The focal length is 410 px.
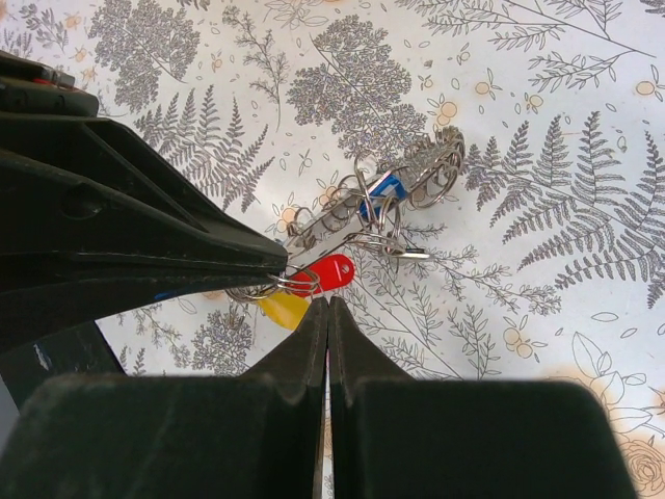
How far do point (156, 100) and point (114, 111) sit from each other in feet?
0.17

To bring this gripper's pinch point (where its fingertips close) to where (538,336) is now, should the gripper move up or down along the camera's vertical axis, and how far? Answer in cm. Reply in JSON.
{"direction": "down", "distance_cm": 2.8}

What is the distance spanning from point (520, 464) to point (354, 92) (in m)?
0.30

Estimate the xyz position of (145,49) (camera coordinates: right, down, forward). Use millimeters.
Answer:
(-177, -194, 383)

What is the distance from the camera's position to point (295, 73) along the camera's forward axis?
317 millimetres

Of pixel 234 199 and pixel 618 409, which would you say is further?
pixel 234 199

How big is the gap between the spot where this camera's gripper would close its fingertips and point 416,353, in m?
0.13

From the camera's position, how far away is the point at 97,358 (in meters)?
0.36

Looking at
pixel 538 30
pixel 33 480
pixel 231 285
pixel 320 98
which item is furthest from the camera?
pixel 320 98

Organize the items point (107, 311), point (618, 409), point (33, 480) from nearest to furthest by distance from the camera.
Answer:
point (33, 480) < point (107, 311) < point (618, 409)

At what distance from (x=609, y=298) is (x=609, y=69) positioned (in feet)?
0.44

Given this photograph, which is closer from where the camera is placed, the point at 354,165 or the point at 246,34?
the point at 354,165

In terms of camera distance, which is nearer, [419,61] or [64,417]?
[64,417]

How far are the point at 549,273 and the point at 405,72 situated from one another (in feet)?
0.54

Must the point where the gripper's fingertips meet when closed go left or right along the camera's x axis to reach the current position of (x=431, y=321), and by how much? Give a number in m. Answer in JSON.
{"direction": "right", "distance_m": 0.064}

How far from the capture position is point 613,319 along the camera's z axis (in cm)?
22.2

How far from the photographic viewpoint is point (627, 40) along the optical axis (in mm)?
236

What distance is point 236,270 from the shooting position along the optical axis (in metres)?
0.14

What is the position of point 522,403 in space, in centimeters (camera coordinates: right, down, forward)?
(1.5, 1.2, 3.2)

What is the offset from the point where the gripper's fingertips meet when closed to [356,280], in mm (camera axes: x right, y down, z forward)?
(18, -1, 130)

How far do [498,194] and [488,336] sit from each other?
0.09 metres

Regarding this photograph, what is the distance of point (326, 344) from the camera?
9.9 cm

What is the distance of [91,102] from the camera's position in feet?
0.44

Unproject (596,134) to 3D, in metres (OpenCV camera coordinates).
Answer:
(0.154, -0.070, 0.235)

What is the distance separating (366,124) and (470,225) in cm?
10.3

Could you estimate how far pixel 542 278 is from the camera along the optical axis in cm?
23.7

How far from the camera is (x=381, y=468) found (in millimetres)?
29
